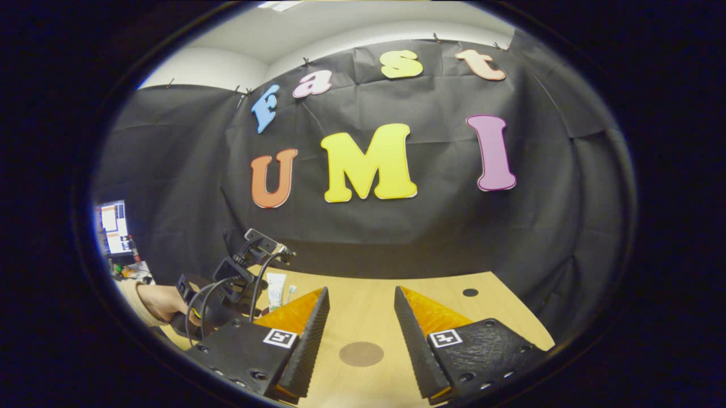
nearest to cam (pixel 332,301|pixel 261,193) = Pixel 332,301.
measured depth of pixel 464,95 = 50 centimeters.
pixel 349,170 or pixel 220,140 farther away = Pixel 220,140.
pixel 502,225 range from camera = 50 centimeters.
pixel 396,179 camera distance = 60 centimeters.
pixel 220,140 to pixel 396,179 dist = 114 centimeters.
